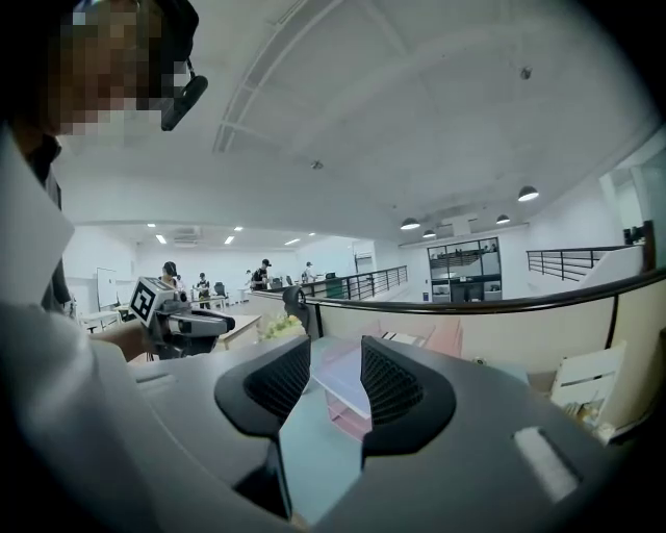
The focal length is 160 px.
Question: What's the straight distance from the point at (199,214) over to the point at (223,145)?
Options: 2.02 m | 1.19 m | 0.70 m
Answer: 1.19 m

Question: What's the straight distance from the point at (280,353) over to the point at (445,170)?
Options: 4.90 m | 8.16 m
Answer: 4.90 m

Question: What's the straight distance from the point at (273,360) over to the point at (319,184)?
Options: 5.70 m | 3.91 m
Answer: 3.91 m

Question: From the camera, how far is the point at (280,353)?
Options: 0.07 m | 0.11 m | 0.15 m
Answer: 0.07 m

